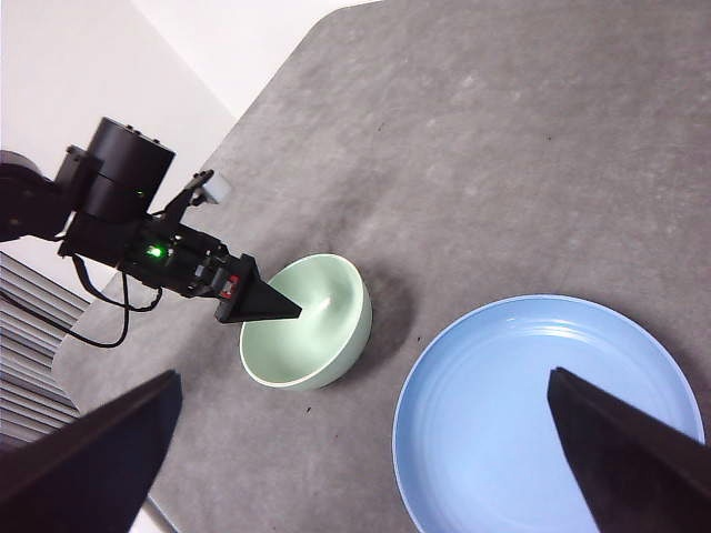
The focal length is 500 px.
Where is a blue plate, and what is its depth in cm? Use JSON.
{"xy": [482, 466], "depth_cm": 35.3}
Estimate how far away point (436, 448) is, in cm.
37.2
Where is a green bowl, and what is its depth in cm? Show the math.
Location: (304, 352)
Endpoints: (273, 387), (348, 261)
Apparent size = sqrt((348 - 273)**2 + (387 - 261)**2) = 147 px
Real size ~ 13.3 cm
Depth = focal length * real size / apparent size = 500 * 13.3 / 147 = 45.2 cm
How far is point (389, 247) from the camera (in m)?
0.53
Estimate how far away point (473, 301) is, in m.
0.44
